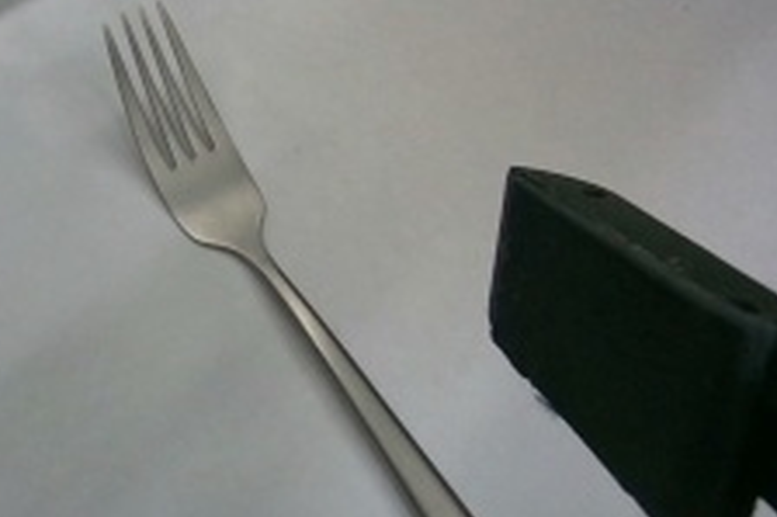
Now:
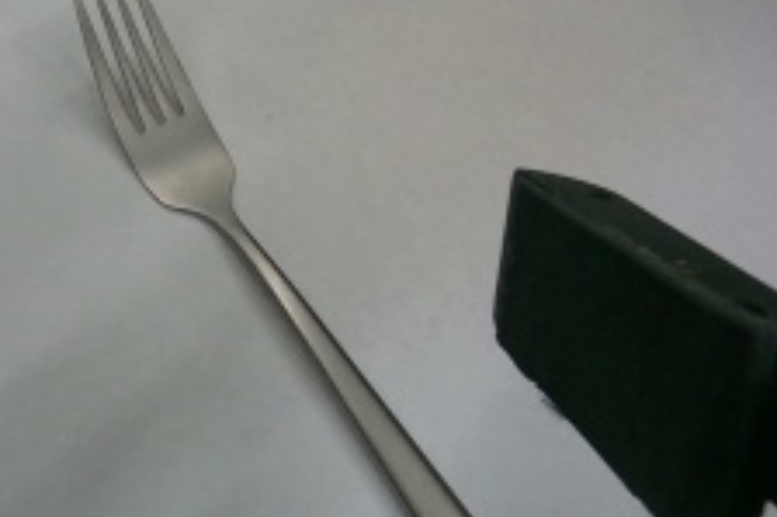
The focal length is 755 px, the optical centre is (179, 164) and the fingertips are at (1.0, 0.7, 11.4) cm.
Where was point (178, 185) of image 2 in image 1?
[210, 222]
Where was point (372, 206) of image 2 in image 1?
[401, 240]
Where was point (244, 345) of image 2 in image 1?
[267, 369]
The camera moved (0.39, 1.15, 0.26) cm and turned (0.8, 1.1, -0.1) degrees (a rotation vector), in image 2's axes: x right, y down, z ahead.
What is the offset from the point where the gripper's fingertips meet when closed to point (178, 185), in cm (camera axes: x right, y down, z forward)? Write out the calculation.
In image 1: (210, 222)
Lens distortion: small
Without the rotation = (210, 222) rotated by (-0.8, -1.1, 0.1) degrees = (195, 233)
Shift in y = 233 - 185 = 48 px
Pixels from centre = 233 - 164 = 69 px
Depth = (focal length * move down - pixels from centre * move ahead) / shift = (755 * 1.15 - 69 * 0.26) / 48 = (868.25 - 17.94) / 48 = 850.31 / 48 = 17.7 cm
Right of the camera = (x - centre x) * depth / focal length = (178 - 179) * 17.7 / 755 = 0.0 cm
Down from the camera = (y - centre y) * depth / focal length = (185 - 164) * 17.7 / 755 = 0.5 cm
Offset = (right, down, depth) - fingertips = (0.0, 0.5, 17.7) - (1.0, 0.7, 11.4) = (-1.0, -0.2, 6.3) cm
Between the fingers? no
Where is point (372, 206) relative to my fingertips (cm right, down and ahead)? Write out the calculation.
In image 1: (401, 240)
Lens distortion: small
Without the rotation = (401, 240) rotated by (-0.8, -1.1, 0.1) degrees = (386, 251)
Shift in y = 251 - 206 = 45 px
Pixels from centre = 251 - 164 = 87 px
Depth = (focal length * move down - pixels from centre * move ahead) / shift = (755 * 1.15 - 87 * 0.26) / 45 = (868.25 - 22.62) / 45 = 845.63 / 45 = 18.8 cm
Right of the camera = (x - centre x) * depth / focal length = (372 - 179) * 18.8 / 755 = 4.8 cm
Down from the camera = (y - centre y) * depth / focal length = (206 - 164) * 18.8 / 755 = 1.0 cm
Offset = (right, down, depth) - fingertips = (4.8, 1.0, 18.8) - (1.0, 0.7, 11.4) = (3.8, 0.3, 7.4) cm
Between the fingers? no
